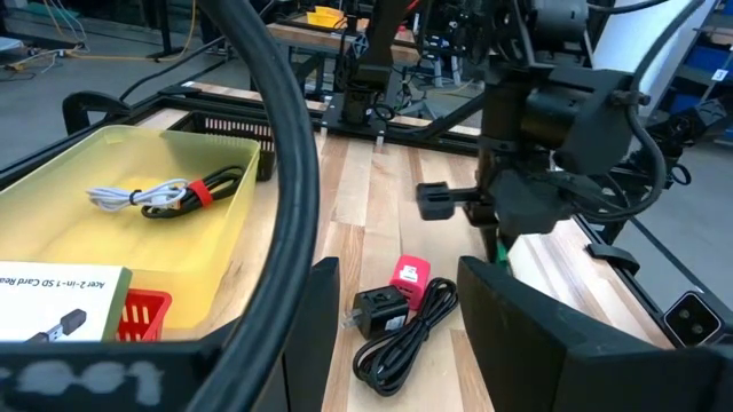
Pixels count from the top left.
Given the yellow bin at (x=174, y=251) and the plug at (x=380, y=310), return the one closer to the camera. the plug
